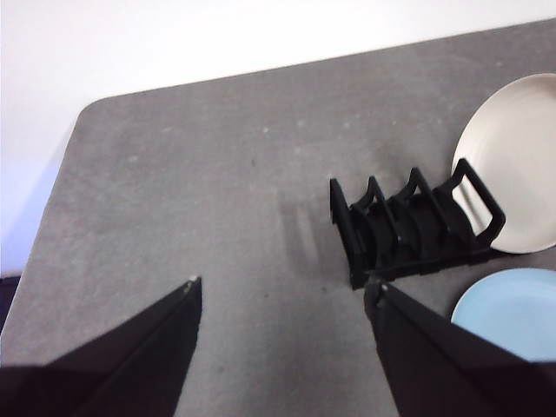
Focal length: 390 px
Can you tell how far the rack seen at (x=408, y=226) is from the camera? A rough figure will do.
0.51 meters

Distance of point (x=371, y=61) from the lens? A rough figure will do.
0.80 meters

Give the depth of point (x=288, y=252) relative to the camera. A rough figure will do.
0.53 meters

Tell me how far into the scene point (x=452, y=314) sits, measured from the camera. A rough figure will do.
0.45 meters

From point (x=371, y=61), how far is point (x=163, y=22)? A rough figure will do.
0.41 meters

